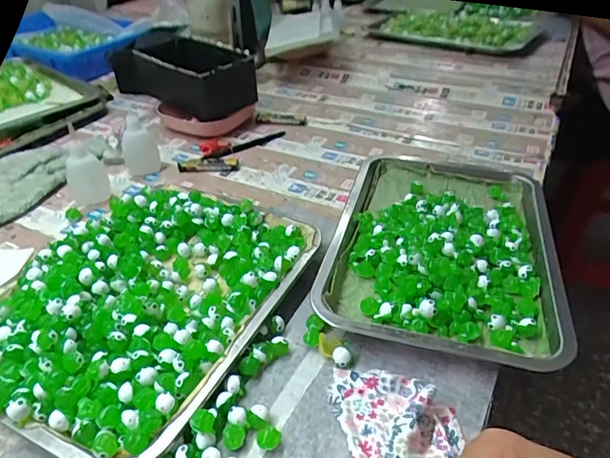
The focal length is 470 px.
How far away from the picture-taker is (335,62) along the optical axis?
32.09 inches

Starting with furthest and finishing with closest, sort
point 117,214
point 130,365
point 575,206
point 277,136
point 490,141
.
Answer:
point 575,206
point 277,136
point 490,141
point 117,214
point 130,365

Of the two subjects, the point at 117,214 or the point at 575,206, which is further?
the point at 575,206

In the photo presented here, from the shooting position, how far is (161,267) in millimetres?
466

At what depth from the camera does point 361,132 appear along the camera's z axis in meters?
0.660

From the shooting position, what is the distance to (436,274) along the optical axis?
412 mm

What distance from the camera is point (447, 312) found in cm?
39.6

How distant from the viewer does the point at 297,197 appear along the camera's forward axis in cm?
56.7

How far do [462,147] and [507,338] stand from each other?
0.989 feet

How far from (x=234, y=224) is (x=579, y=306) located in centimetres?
95.5

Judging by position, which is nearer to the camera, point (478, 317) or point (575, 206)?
point (478, 317)

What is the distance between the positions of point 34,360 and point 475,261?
37.9 centimetres

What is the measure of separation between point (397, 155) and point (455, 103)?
0.492 feet

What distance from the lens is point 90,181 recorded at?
0.563m

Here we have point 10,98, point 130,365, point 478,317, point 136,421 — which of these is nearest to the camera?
point 136,421

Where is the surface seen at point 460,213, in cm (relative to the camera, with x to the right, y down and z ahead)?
(16.1, -1.6, 48.8)

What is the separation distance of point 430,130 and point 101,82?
623 mm

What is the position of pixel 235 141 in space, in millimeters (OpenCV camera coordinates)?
(-100, -126, 685)

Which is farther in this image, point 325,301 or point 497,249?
point 497,249

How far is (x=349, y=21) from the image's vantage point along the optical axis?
889 mm

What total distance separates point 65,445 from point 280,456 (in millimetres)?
142

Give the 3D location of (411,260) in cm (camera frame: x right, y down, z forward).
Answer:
(9.5, 2.8, 42.2)

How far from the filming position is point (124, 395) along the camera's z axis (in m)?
0.335
